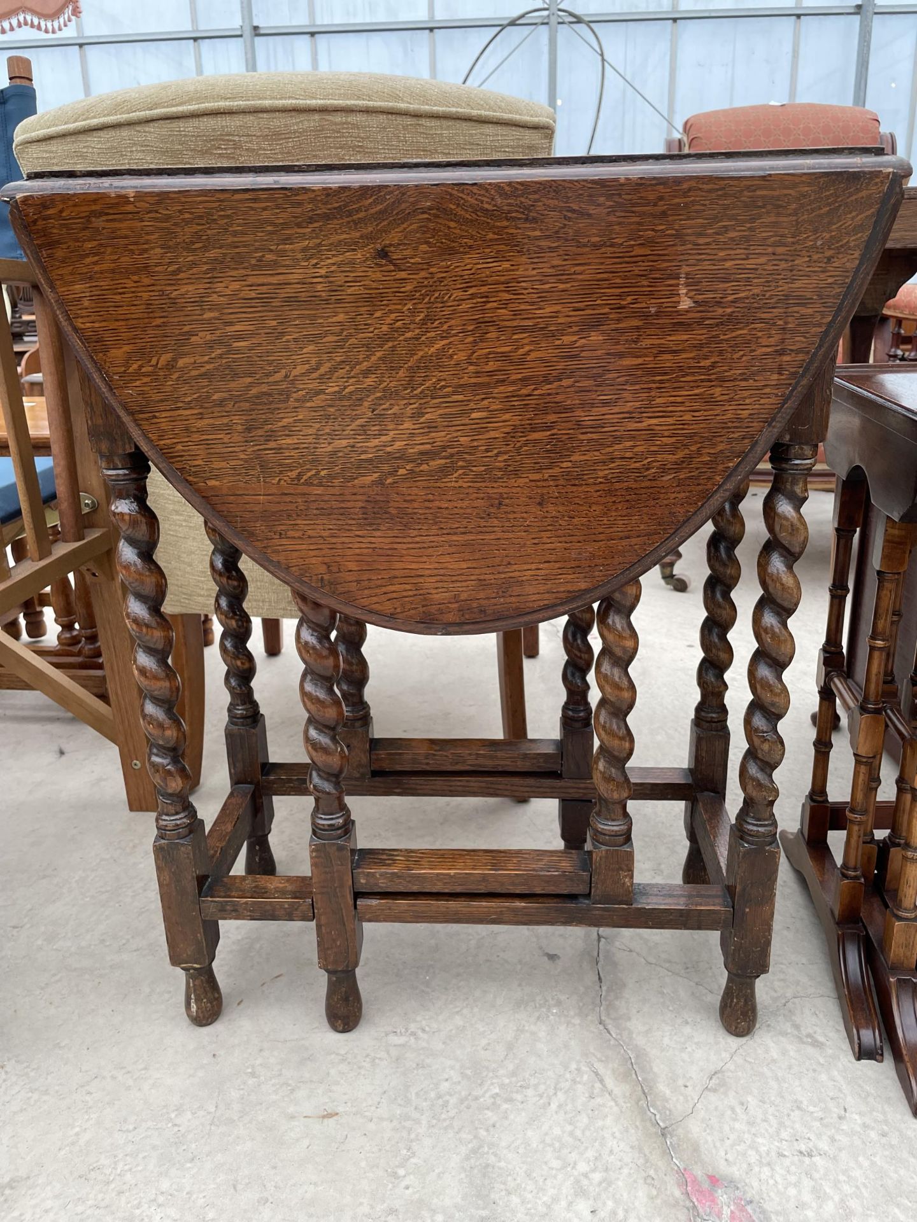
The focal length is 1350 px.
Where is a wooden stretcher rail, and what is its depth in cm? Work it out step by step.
Pixel: (486, 786)
Opposite edges: (265, 782), (691, 786)
Apparent size = √((691 − 265)² + (786 − 782)²) = 426 px
True size ≈ 44.0 cm
Distance = focal length × true size / apparent size = 1350 × 44.0 / 426 = 139.4 cm
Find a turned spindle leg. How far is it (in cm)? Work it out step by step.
Pixel: (764, 739)
Opposite edges: (735, 1033), (789, 446)
Apparent size = √((789 − 735)² + (1033 − 446)²) = 589 px
True size ≈ 50.3 cm
Distance = focal length × true size / apparent size = 1350 × 50.3 / 589 = 115.3 cm
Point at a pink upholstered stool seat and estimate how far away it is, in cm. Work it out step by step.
Pixel: (782, 128)
Opposite edges: (685, 131), (893, 136)
Apparent size = √((893 − 685)² + (136 − 131)²) = 208 px
True size ≈ 44.5 cm
Distance = focal length × true size / apparent size = 1350 × 44.5 / 208 = 288.8 cm
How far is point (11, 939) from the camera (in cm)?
135.9
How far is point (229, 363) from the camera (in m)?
1.018
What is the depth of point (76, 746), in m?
1.792
